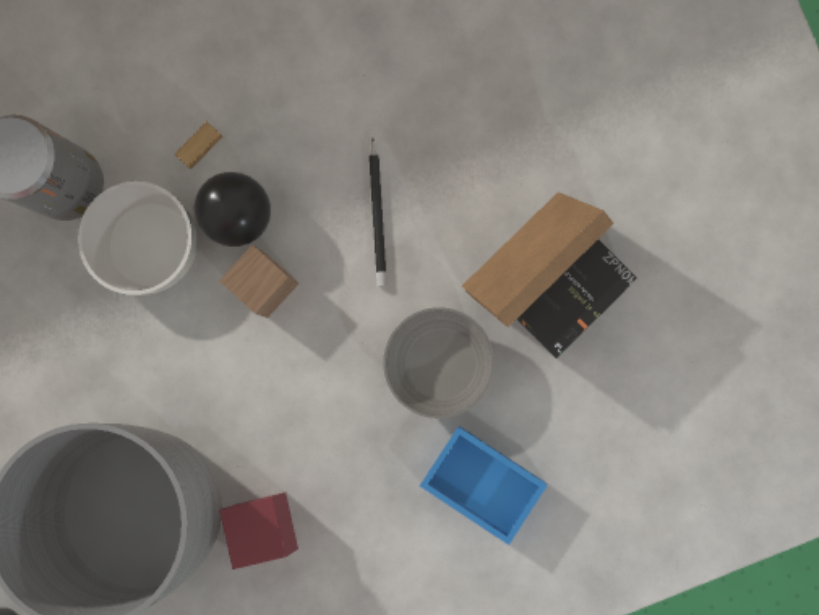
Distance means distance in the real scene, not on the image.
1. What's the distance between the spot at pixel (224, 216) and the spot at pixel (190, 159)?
10.1 centimeters
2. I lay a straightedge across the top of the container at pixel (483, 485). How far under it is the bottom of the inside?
2.3 centimeters
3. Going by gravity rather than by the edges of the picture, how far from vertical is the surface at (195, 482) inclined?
3°
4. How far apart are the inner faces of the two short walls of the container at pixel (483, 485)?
8.8 centimeters
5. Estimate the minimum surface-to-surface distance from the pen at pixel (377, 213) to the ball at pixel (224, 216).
9.5 centimeters
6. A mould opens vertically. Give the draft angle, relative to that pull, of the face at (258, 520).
90°
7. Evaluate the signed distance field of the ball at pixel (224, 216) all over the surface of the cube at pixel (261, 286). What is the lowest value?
0.7 centimeters
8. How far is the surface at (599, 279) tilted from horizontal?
0°
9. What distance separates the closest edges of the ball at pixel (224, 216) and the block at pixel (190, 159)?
3.9 centimeters
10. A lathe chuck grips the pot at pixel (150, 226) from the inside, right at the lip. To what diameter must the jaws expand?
9.9 centimeters
